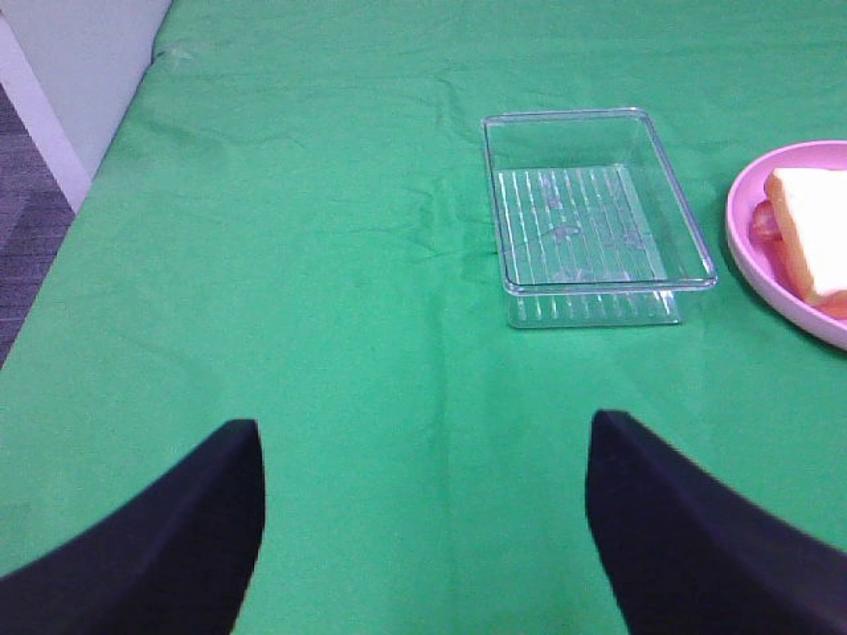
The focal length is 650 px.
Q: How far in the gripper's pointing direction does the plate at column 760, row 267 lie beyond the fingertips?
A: 344 millimeters.
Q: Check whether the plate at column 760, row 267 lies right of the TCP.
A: Yes.
